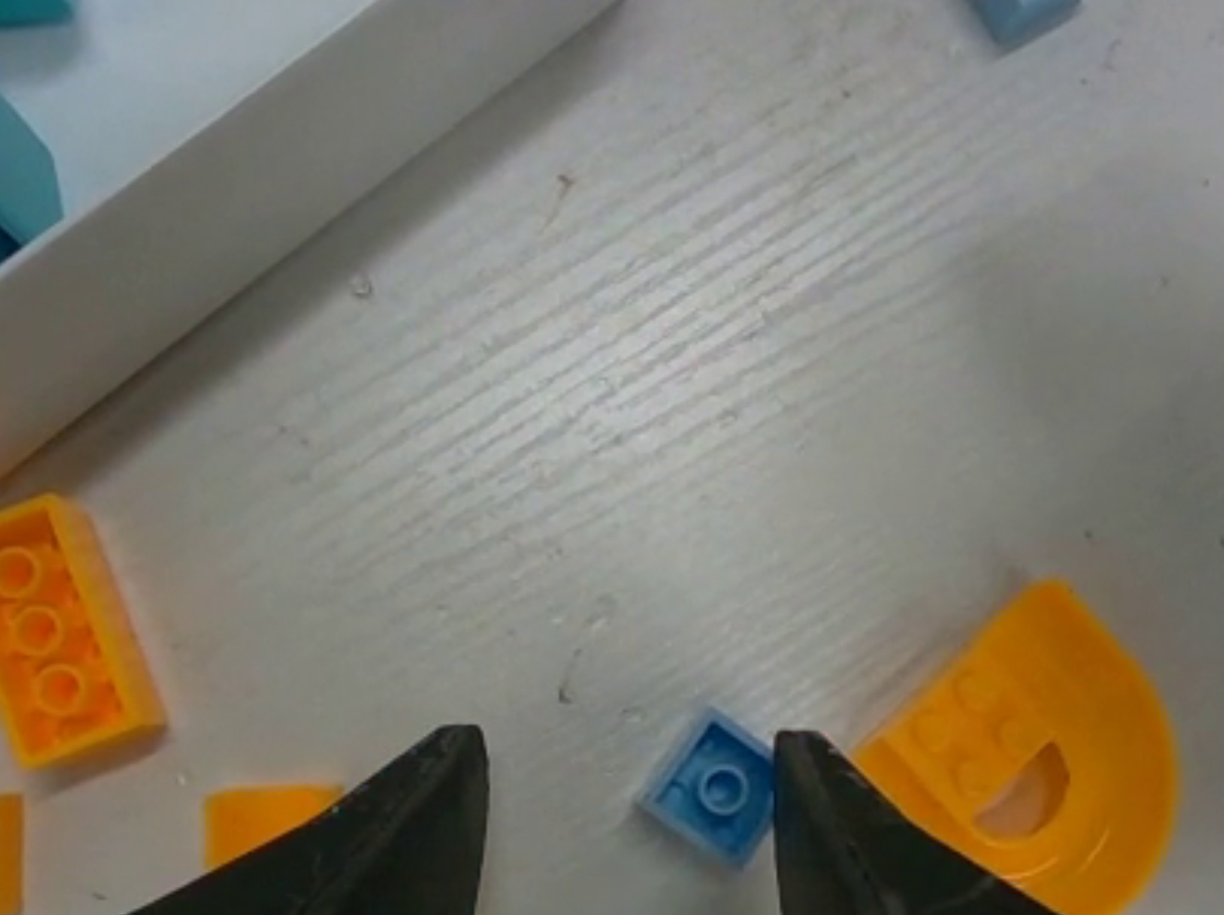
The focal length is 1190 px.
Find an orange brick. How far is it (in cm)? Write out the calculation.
Pixel: (28, 572)
Opposite edges: (3, 512), (96, 748)
Apparent span = sqrt((96 - 3)^2 + (748 - 512)^2) = 254 px
Real span: about 3.2 cm
Depth = focal length * real span / apparent span = 1190 * 3.2 / 254 = 15.0 cm
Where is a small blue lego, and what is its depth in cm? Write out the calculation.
Pixel: (714, 792)
Opposite edges: (689, 837), (754, 739)
Apparent span = sqrt((754 - 689)^2 + (837 - 739)^2) = 118 px
Real span: about 1.6 cm
Depth = focal length * real span / apparent span = 1190 * 1.6 / 118 = 16.1 cm
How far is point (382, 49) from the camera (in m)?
0.138
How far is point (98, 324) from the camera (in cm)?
14.2
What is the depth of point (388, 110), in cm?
15.0
